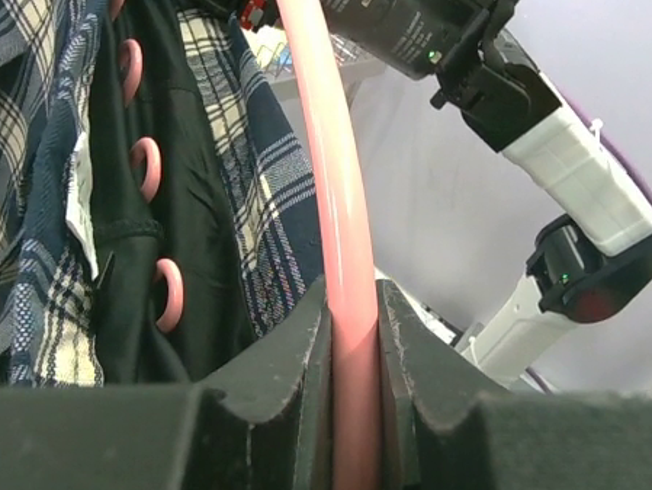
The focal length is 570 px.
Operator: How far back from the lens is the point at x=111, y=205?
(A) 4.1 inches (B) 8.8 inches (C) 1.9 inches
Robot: B
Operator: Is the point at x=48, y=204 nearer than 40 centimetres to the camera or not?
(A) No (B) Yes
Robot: B
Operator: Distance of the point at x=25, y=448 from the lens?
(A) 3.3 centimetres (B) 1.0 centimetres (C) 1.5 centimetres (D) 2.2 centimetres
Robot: A
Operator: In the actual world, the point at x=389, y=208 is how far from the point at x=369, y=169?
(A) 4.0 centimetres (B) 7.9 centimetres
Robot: B
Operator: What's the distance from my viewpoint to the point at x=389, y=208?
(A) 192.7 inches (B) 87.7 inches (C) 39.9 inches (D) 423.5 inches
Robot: C
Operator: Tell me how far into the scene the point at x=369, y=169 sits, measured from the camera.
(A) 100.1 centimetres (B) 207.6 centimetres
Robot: A
